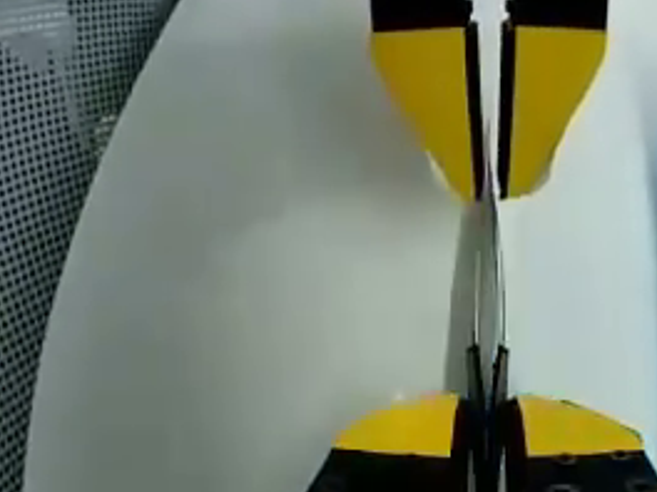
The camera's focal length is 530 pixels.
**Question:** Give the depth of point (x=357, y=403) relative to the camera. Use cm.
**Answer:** I'd say 13.3 cm.

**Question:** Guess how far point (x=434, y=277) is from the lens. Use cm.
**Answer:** Roughly 14.4 cm.

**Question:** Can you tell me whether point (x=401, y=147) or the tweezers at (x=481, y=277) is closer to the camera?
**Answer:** The tweezers at (x=481, y=277) is the nearer one.

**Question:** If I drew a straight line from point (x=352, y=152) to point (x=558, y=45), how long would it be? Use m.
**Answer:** 0.082 m or so.

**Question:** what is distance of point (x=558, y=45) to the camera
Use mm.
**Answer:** 97 mm from the camera.

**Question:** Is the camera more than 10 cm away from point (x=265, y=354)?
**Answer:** Yes

